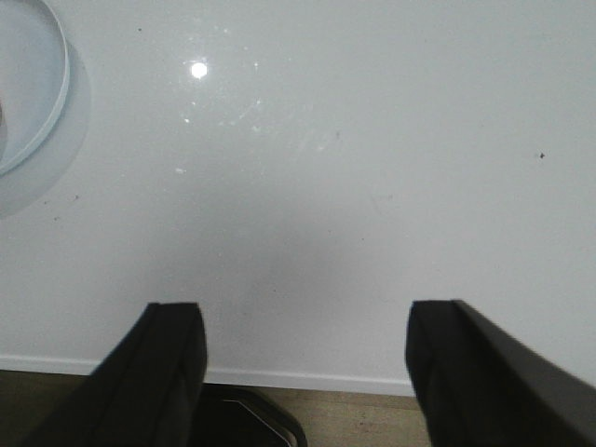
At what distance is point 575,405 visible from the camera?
2.80 inches

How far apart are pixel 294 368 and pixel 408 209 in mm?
138

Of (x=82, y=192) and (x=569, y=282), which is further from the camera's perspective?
(x=82, y=192)

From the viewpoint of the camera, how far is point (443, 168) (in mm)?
341

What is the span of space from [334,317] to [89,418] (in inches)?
9.93

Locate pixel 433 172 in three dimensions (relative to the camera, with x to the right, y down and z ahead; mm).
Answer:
(102, -30, 340)

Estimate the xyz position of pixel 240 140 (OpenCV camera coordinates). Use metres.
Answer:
(-0.042, -0.056, 0.351)

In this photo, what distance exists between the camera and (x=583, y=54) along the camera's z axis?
36.1 centimetres

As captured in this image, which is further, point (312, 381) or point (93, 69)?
point (93, 69)

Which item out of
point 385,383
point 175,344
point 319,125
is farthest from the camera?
point 319,125

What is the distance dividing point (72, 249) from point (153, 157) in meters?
0.09

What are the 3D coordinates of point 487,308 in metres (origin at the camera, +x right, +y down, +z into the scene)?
(0.131, 0.065, 0.315)

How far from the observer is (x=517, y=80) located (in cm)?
35.7

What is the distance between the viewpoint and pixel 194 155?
0.35 meters

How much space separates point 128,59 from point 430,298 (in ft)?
0.97

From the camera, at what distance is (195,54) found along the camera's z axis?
370 mm

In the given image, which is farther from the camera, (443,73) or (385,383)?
(443,73)

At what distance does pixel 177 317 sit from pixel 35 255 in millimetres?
280

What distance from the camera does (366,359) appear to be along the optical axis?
30.9 cm

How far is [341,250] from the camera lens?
1.075ft

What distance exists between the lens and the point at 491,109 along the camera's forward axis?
35.1 centimetres

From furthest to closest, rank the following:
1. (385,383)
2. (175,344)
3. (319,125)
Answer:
(319,125)
(385,383)
(175,344)

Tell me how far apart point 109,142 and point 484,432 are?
13.36 inches
